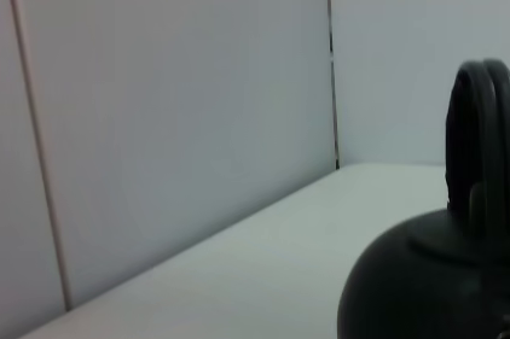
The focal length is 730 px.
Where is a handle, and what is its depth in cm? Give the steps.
Location: (486, 177)
Opposite edges: (475, 62), (498, 287)
Size in the image = √((498 - 475)² + (287 - 62)²) = 226 px
Real size ≈ 8.5 cm
Distance from the camera = focal length × real size / size in the image = 730 × 8.5 / 226 = 27.5 cm
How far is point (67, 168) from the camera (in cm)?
46.7
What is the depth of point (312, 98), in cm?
73.8
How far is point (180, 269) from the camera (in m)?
0.534
